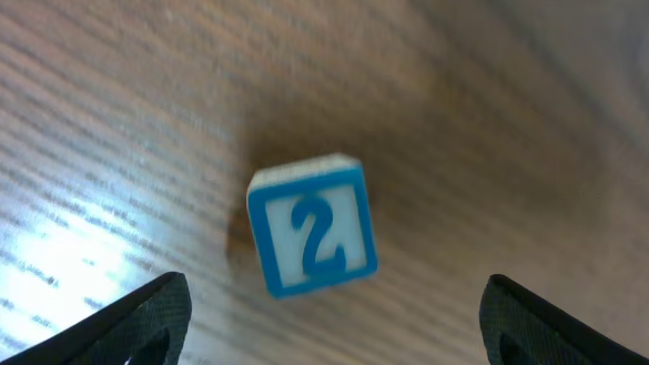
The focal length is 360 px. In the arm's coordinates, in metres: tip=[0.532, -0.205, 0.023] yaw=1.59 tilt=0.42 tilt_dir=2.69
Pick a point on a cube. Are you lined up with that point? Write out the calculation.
Cube: pixel (308, 203)
Going straight down, the gripper lands at: (328, 294)
Error right in the image ~ -0.006 m
Error up in the image ~ 0.025 m
Image right, in the arm's axes = (cos(yaw), sin(yaw)) = (cos(1.59), sin(1.59)) = (-0.019, 1.000)
Image up, in the arm's axes = (-sin(yaw), cos(yaw)) = (-1.000, -0.019)
Move = error right * image right + error up * image up = -0.006 * (-0.019, 1.000) + 0.025 * (-1.000, -0.019) = (-0.025, -0.006) m
New position = tip + move = (0.532, -0.205) + (-0.025, -0.006) = (0.507, -0.211) m
Length of the move = sqrt((-0.025)**2 + (-0.006)**2) = 0.026 m
Lined up (within 0.02 m)? 0.026 >= 0.02, so no
